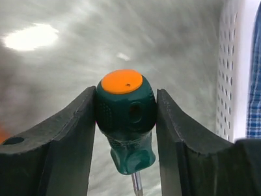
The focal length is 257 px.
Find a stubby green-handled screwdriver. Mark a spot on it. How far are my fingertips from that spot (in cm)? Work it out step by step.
Where the fingertips would meet: at (125, 94), depth: about 14.9 cm
Stubby green-handled screwdriver: at (125, 119), depth: about 12.6 cm
Ahead = object depth - fingertip depth = 12.6 - 14.9 = -2.3 cm
Right of the fingertips: about 0.1 cm
Down from the fingertips: about 1.0 cm
Total distance = sqrt(ahead^2 + right^2 + down^2) = sqrt((-2.3)^2 + 0.1^2 + 1.0^2) = 2.5 cm
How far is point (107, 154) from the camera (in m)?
0.250
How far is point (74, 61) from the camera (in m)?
0.228
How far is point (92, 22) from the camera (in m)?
0.223
